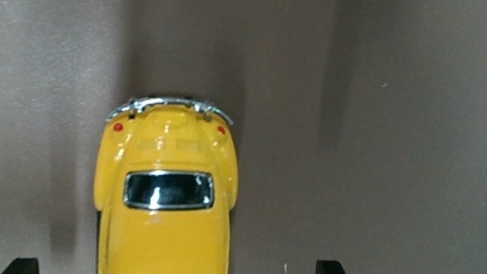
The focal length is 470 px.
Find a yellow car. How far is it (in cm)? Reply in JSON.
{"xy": [165, 172], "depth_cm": 13.5}
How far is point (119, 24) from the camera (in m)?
0.15
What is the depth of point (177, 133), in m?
0.14
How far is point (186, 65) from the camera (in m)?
0.16
